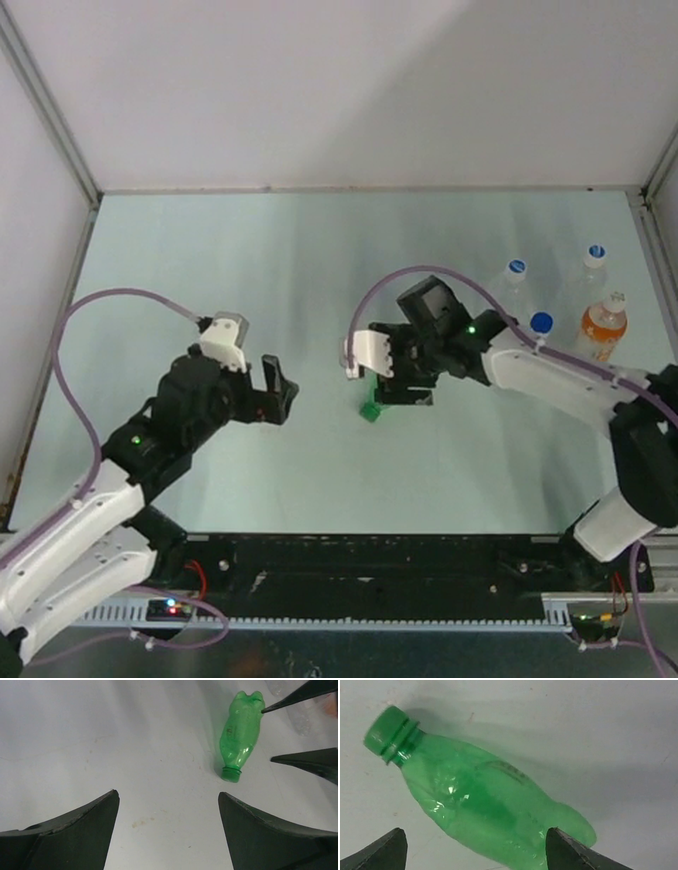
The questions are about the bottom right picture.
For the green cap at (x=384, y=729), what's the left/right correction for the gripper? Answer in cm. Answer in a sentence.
Laterally, the green cap at (x=384, y=729) lies away from the gripper tips by 5.0 centimetres left.

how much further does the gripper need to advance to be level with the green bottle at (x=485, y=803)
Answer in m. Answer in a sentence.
In the gripper's forward direction, the gap from the tips to the green bottle at (x=485, y=803) measures 0.028 metres.

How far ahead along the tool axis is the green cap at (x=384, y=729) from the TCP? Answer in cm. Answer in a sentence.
The axial distance from the jaws to the green cap at (x=384, y=729) is 5.4 centimetres.

